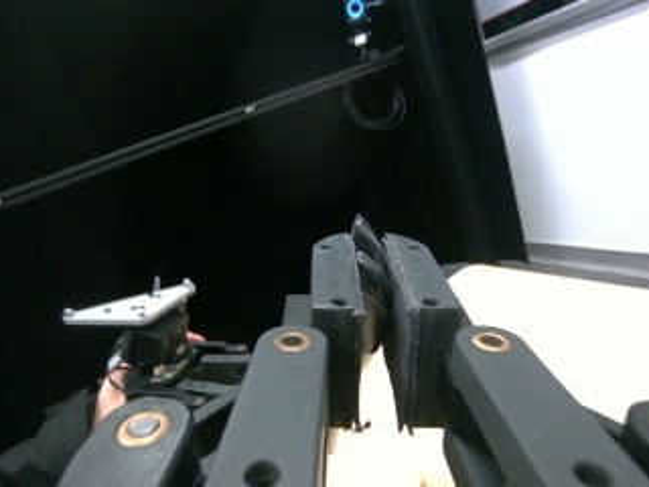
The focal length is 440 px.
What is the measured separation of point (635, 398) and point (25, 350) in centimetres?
140.4

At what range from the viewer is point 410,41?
162.5 cm

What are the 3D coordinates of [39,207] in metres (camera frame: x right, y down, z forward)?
(-0.777, -0.097, 1.205)

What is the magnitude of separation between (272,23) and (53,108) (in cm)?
71.7

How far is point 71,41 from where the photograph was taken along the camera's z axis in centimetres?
119.7

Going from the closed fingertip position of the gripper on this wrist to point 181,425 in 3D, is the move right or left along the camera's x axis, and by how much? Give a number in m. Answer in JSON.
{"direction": "left", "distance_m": 0.028}

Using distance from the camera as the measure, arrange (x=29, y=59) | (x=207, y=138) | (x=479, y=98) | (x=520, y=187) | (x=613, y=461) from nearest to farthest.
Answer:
(x=613, y=461)
(x=29, y=59)
(x=207, y=138)
(x=479, y=98)
(x=520, y=187)

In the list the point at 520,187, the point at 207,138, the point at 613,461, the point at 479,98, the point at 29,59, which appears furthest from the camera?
the point at 520,187

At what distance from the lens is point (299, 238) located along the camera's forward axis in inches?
61.94

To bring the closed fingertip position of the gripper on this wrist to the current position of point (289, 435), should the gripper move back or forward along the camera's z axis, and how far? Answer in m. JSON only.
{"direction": "back", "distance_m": 0.060}

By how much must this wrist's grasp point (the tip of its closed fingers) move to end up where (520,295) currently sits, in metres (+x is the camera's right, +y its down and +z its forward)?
(0.282, 0.071, 0.541)

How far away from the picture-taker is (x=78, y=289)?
1270 mm

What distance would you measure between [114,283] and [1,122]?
20.12 inches

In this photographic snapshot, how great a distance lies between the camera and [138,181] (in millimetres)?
1311

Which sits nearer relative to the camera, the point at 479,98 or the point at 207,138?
the point at 207,138

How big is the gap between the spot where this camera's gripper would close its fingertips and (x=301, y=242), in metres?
1.468

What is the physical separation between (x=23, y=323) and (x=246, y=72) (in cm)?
99.3

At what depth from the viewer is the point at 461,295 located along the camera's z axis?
2.358ft

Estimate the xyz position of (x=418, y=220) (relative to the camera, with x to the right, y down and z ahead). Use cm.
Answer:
(38.7, -9.6, 180.2)

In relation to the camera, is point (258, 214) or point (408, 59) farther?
point (408, 59)

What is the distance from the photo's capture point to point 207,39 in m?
1.360

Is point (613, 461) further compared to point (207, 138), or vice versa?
point (207, 138)

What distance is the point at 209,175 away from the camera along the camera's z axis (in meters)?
1.410

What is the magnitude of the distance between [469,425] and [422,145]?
1.793 metres

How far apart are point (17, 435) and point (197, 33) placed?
4.205 ft

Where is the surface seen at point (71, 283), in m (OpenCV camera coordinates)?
(-0.720, 0.113, 1.262)

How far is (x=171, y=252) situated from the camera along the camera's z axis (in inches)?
54.12
